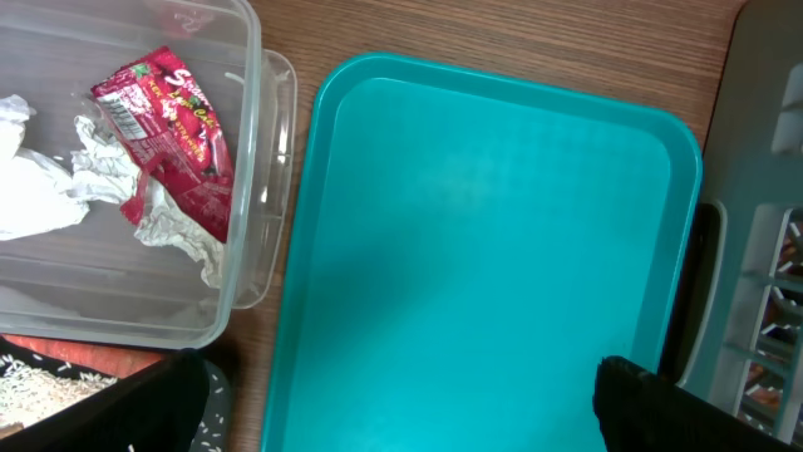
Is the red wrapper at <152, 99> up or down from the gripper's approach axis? up
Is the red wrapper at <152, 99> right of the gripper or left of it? left
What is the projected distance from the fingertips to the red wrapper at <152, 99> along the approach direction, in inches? 8.2 inches
